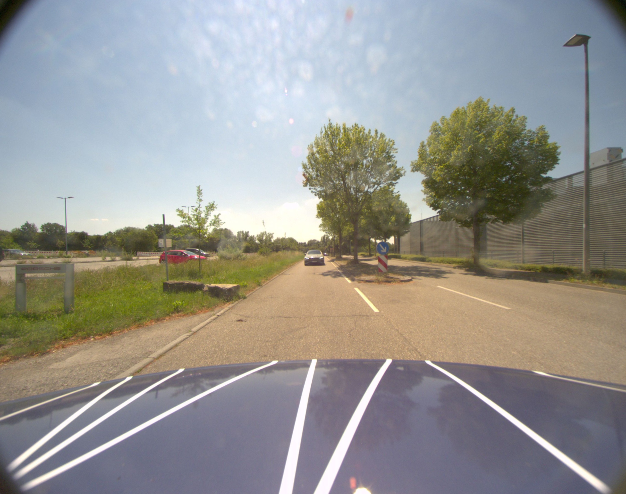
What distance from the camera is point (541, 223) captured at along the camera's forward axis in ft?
66.8

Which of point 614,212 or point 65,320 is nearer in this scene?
point 65,320

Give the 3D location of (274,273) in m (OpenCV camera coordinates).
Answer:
(-2.41, 1.71, 13.89)

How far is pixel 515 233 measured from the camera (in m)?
23.1

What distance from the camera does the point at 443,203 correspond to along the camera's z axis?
15.9 m

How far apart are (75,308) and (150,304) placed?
1.70m

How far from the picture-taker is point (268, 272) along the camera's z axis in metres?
14.0

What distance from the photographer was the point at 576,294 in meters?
6.46

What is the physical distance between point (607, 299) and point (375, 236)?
1155 inches

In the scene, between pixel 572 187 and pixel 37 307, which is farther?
pixel 572 187

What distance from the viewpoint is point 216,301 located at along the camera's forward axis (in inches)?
257

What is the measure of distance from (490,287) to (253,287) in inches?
348

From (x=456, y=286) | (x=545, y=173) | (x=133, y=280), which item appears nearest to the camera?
(x=456, y=286)

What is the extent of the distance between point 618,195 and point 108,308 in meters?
28.1

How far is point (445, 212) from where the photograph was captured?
15.4m

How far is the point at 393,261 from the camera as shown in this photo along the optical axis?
69.0ft

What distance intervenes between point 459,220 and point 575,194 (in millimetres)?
11986

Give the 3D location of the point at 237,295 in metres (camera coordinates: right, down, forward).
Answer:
(-2.34, 1.52, 6.89)

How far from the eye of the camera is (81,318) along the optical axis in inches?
195

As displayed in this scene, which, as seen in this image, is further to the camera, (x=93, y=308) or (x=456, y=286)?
(x=456, y=286)

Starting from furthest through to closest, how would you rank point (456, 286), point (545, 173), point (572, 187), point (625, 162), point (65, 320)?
point (572, 187) > point (625, 162) > point (545, 173) > point (456, 286) > point (65, 320)

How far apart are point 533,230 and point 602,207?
5266 mm

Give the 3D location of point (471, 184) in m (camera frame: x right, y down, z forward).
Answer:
(8.16, -3.21, 11.35)
